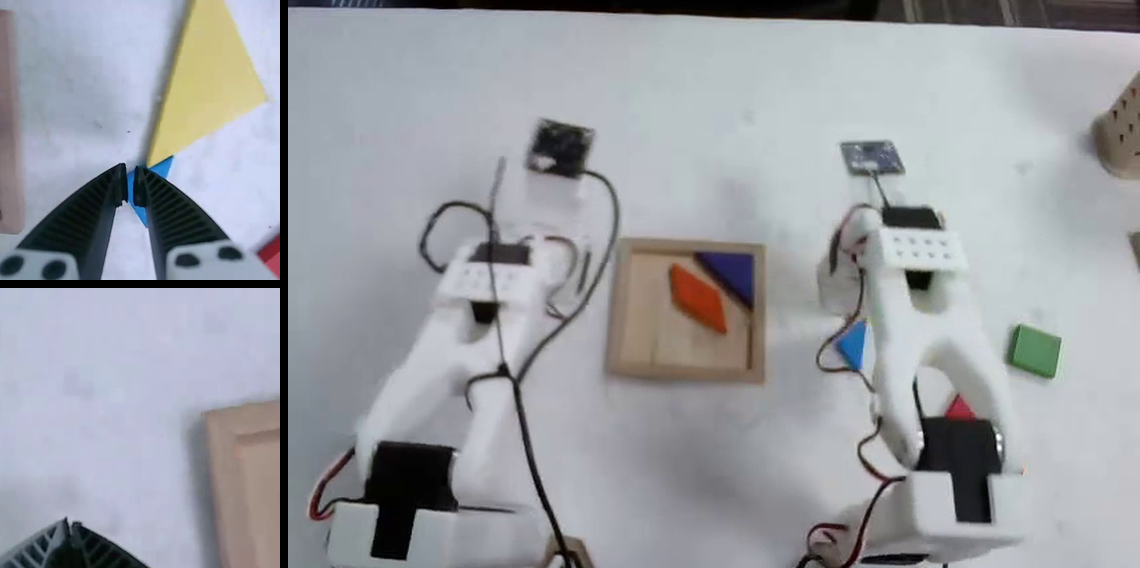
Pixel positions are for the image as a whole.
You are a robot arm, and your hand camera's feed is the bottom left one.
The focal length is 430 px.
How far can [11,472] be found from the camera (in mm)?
147

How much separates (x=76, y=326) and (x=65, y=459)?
47 mm

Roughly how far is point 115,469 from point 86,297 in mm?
61

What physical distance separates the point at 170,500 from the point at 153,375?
43 mm

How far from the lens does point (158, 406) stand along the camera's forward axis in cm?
15.2

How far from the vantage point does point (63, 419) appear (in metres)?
0.150

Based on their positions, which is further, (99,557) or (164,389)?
(164,389)

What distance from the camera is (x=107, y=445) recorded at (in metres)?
0.150

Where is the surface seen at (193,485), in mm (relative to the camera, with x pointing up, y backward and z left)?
(-19, -149, -18)

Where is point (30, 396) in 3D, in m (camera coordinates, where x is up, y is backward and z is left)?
(0.011, -0.151, 0.038)

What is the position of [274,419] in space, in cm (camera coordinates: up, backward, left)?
(0.2, -14.8, -4.3)

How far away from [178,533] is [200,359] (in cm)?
6.0

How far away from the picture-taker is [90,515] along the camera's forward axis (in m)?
0.147

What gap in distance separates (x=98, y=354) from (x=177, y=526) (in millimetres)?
65

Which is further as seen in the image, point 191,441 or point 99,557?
point 191,441

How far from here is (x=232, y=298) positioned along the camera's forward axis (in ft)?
0.516

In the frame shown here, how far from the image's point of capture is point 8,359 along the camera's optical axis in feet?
0.498

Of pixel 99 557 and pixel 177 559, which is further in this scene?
pixel 177 559

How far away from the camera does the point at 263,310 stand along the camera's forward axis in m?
0.157

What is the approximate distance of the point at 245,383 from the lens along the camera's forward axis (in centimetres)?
15.4
